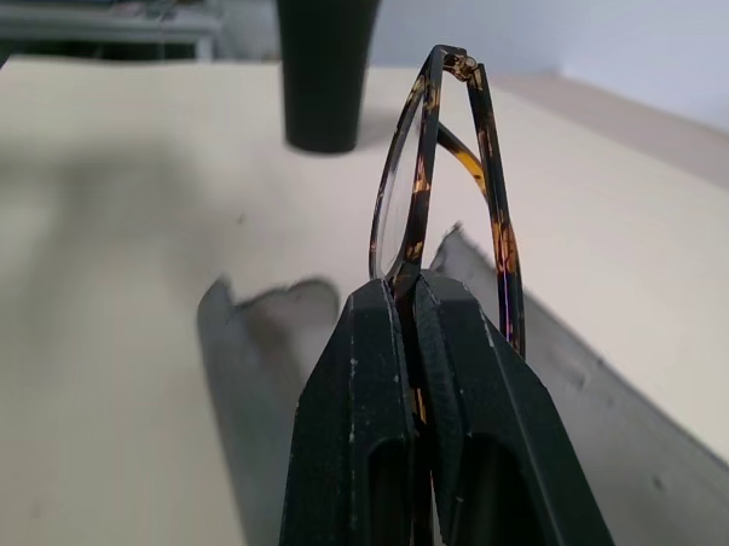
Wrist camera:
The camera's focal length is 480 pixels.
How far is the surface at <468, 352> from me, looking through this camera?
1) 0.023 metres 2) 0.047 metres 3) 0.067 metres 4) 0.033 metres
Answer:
3) 0.067 metres
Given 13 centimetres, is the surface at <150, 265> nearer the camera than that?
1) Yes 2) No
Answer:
2) No
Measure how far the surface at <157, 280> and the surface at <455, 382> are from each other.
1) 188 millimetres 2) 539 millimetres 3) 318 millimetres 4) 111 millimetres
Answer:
1) 188 millimetres
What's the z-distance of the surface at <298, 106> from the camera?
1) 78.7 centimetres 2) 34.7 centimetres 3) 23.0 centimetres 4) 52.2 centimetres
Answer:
2) 34.7 centimetres
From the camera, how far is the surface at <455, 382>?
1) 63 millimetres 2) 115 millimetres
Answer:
1) 63 millimetres
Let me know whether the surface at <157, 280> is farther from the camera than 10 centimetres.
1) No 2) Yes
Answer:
2) Yes
